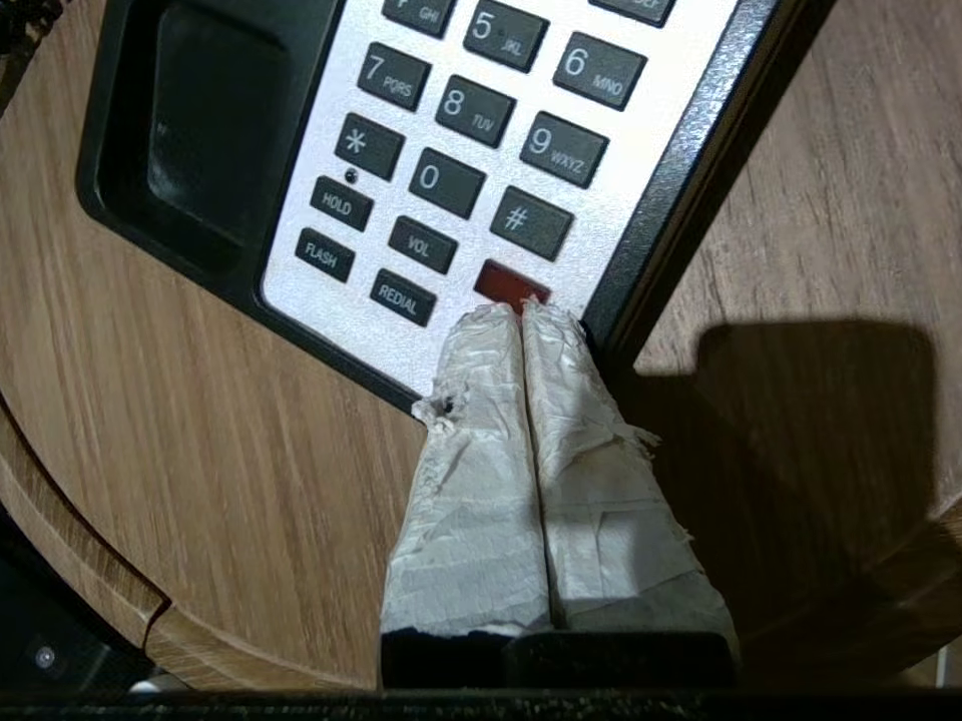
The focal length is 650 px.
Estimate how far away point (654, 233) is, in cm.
12.3
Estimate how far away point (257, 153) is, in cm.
16.5
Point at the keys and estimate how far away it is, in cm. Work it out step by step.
Position in the image: (464, 124)
Endpoints: (464, 135), (484, 87)
Size in the image = sqrt((484 - 464)^2 + (135 - 87)^2) = 52 px
Physical size: about 1.0 cm
Distance from the camera = focal length * physical size / size in the image = 650 * 1.0 / 52 = 12.5 cm
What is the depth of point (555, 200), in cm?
12.9
